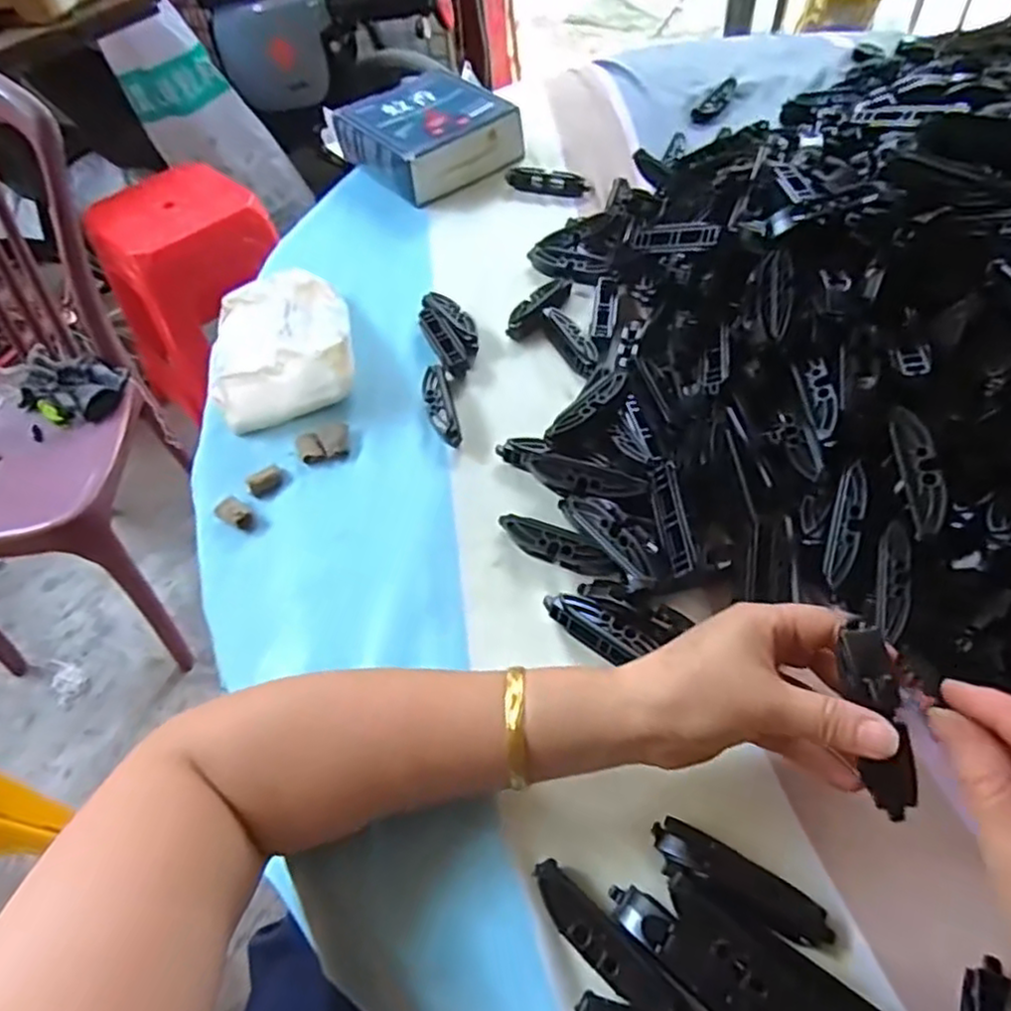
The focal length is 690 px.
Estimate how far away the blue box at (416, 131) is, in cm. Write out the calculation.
Opposite edges: (354, 165), (505, 99)
Actual size ≈ 16.9 cm
Apparent size = √((505 - 354)² + (165 - 99)²) = 165 px
Depth = focal length · actual size / apparent size = 690 · 16.9 / 165 = 70.7 cm
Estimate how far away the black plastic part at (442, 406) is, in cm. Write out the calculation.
Opposite edges: (433, 364), (452, 447)
Actual size ≈ 6.1 cm
Apparent size = √((452 - 433)² + (447 - 364)²) = 85 px
Depth = focal length · actual size / apparent size = 690 · 6.1 / 85 = 49.5 cm
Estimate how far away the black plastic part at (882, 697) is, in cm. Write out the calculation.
Opposite edges: (857, 619), (897, 821)
Actual size ≈ 8.6 cm
Apparent size = √((897 - 857)² + (821 - 619)²) = 206 px
Depth = focal length · actual size / apparent size = 690 · 8.6 / 206 = 28.8 cm
